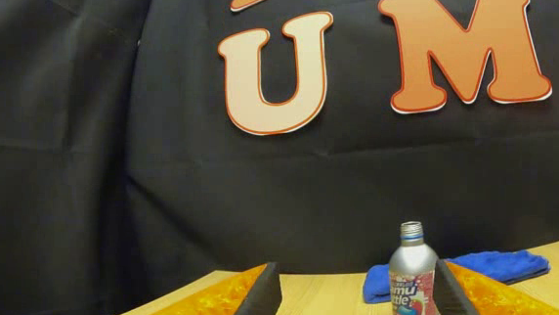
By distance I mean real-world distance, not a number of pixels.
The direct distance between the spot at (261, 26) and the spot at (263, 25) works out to 6 millimeters.
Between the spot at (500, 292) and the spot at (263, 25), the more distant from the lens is the spot at (263, 25).
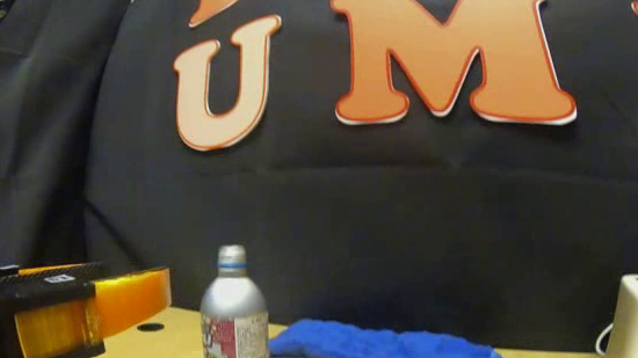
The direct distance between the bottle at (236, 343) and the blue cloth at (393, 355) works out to 260 millimeters.
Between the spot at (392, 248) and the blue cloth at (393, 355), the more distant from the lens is the spot at (392, 248).
